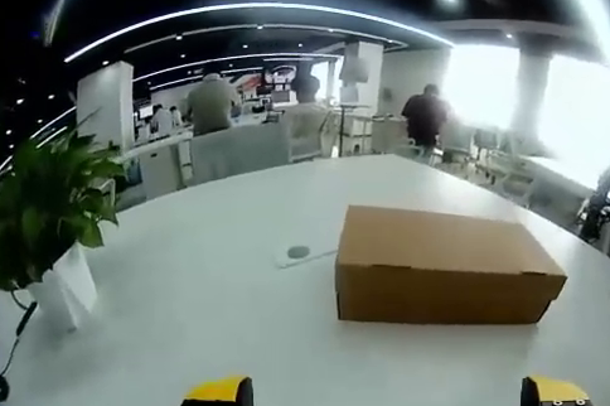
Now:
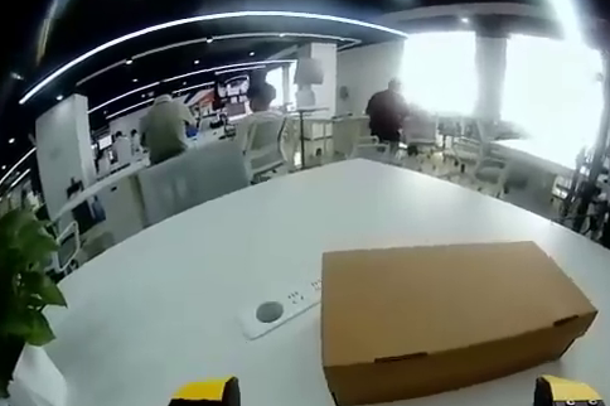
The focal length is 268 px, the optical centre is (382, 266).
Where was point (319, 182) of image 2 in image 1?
[354, 169]
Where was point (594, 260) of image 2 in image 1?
[589, 260]
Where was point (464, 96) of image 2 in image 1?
[503, 111]
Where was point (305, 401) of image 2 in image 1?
[315, 313]
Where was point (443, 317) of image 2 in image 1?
[430, 251]
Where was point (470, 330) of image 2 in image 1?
[449, 262]
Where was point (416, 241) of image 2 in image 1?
hidden
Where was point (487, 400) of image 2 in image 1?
[463, 338]
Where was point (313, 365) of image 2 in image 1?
[327, 290]
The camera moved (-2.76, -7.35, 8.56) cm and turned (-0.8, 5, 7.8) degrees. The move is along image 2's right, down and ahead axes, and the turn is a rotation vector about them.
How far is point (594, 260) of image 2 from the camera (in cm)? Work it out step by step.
In image 1: (589, 260)
Lens distortion: too large to triangulate
Estimated depth ≈ 49.9 cm
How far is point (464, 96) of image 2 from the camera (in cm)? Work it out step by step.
In image 1: (503, 111)
Lens distortion: too large to triangulate
Estimated depth ≈ 385.5 cm
